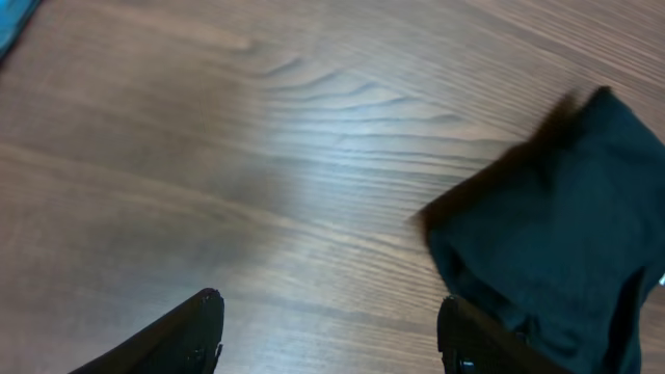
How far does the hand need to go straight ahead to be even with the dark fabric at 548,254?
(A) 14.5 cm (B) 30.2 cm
(A)
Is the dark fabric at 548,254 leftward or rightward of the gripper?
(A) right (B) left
(A)
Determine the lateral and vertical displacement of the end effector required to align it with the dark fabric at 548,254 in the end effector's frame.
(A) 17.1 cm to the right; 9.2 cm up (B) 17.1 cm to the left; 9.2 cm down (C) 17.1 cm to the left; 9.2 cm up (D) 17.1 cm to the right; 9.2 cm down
(D)
